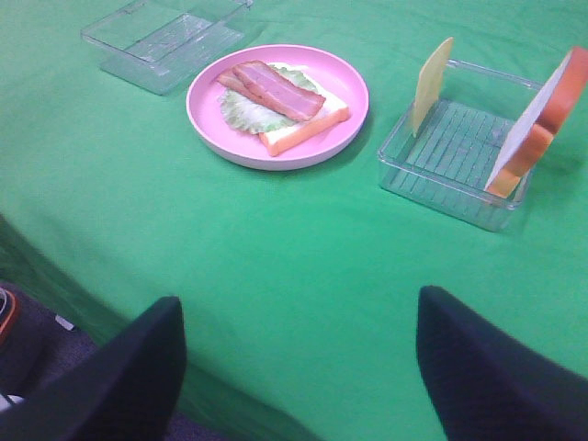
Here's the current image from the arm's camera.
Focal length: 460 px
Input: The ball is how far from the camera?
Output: No ball in view
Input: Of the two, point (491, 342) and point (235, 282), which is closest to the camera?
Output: Point (491, 342)
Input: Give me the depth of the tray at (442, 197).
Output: 43.8 cm
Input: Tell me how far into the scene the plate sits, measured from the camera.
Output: 52.1 cm
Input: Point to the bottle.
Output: No bottle in this image
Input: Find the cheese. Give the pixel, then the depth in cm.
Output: (432, 83), 50.6 cm
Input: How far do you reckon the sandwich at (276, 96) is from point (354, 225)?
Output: 17.6 cm
